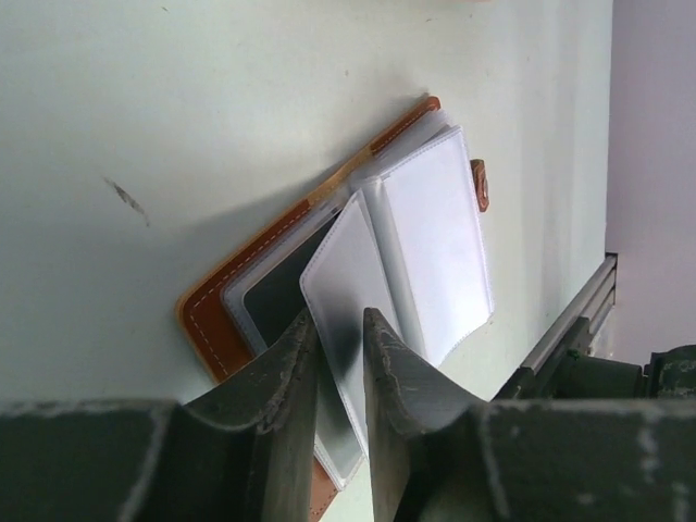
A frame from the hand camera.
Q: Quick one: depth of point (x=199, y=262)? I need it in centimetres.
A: 12.8 centimetres.
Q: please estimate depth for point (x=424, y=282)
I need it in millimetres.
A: 192 millimetres.
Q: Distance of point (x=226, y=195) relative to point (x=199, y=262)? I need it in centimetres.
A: 2.1 centimetres.
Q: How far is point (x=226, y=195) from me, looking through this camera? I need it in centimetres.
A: 13.4 centimetres.
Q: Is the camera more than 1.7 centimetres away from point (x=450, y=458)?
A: Yes.
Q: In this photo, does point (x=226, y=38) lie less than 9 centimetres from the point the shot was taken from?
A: No.
